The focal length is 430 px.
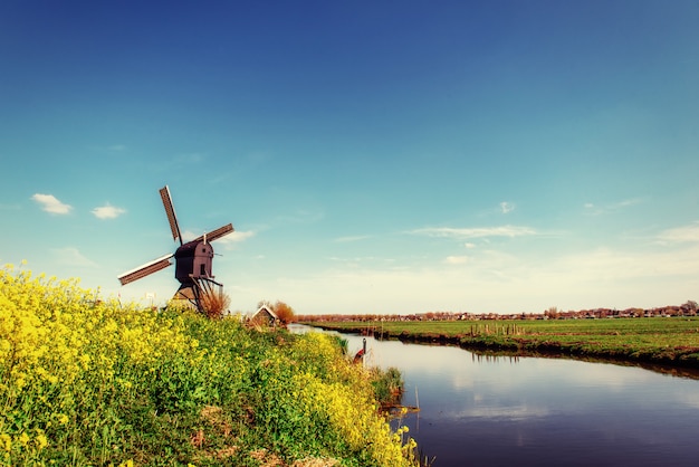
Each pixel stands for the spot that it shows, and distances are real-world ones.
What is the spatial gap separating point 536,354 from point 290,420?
4412 centimetres

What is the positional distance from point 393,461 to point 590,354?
1728 inches

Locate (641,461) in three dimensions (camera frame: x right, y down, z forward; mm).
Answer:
(11039, 8633, 16281)

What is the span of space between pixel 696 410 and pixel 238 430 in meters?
25.0

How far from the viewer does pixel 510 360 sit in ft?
144

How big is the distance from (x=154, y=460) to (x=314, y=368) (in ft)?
36.1

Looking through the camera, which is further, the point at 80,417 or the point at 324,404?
the point at 324,404

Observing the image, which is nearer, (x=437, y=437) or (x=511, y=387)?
(x=437, y=437)

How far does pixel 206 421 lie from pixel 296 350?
12.5 meters

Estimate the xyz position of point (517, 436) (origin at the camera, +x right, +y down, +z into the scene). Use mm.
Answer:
(7664, 9243, 19641)

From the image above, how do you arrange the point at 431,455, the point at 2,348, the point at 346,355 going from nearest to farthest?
the point at 2,348 → the point at 431,455 → the point at 346,355

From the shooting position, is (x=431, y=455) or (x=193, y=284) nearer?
(x=431, y=455)

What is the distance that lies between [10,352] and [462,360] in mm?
42506

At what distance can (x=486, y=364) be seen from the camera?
134 ft

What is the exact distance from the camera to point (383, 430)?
441 inches

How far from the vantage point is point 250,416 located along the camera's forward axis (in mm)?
10492

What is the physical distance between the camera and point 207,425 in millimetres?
9031

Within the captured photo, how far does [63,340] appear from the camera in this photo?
26.6 ft

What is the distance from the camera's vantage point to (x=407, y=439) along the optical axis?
1852cm

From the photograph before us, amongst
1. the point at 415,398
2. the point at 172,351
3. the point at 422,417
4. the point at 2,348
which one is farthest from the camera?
the point at 415,398

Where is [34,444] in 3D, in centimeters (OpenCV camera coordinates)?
(-466, 311, 636)

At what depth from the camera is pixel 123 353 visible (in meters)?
10.1

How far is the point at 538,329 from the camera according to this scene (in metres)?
79.9
